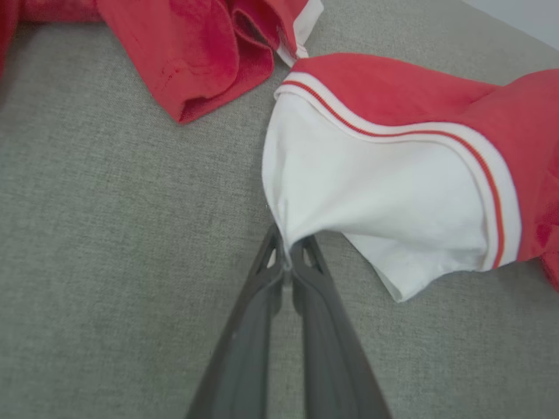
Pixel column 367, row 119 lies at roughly 12.9 centimeters from the camera.
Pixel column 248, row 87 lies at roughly 13.9 centimeters from the camera.
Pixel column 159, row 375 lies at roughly 10.4 centimeters from the camera.
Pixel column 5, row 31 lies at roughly 10.6 centimeters from the camera.
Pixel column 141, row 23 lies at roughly 11.8 centimeters from the camera.
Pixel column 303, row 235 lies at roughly 9.2 centimeters from the camera.
